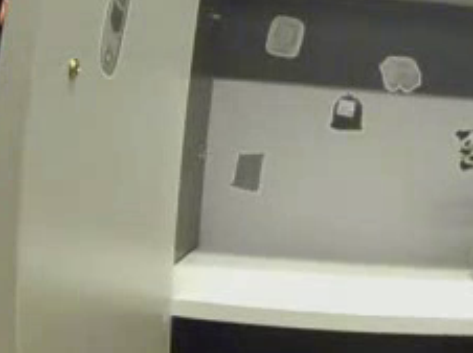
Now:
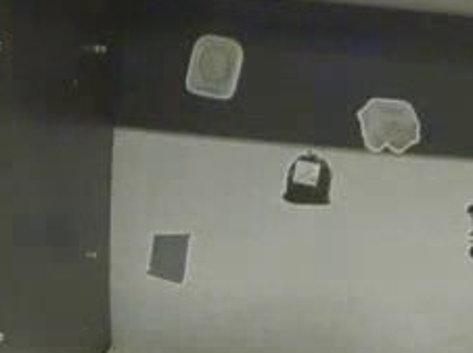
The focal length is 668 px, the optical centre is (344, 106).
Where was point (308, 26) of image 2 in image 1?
[346, 11]
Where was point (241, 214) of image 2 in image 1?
[301, 138]
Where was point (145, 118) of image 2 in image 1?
[235, 72]
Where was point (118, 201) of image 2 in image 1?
[213, 131]
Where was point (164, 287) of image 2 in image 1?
[243, 193]
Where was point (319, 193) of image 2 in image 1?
[354, 122]
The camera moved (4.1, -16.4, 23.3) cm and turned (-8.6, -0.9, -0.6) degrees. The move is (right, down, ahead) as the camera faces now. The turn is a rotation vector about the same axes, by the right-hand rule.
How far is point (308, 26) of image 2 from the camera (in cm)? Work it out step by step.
Same point in image 1: (346, 11)
Lens distortion: too large to triangulate
Estimated depth ≈ 47.3 cm
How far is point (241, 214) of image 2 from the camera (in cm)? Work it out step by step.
Same point in image 1: (301, 138)
Lens distortion: too large to triangulate
Estimated depth ≈ 49.4 cm
